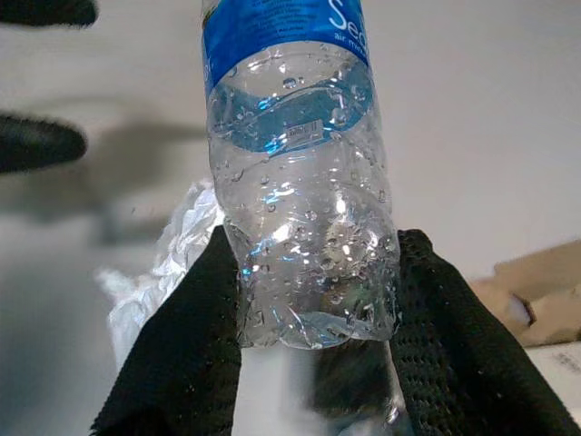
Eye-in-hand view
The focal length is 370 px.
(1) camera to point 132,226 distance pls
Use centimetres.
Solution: 23.1 centimetres
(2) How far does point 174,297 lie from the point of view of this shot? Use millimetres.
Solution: 70 millimetres
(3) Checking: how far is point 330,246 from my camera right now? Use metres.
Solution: 0.079 metres
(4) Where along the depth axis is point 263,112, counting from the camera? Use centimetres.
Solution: 9.0 centimetres
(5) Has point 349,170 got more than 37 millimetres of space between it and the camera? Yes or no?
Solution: Yes
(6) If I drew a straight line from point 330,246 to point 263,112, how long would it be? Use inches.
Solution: 1.5 inches
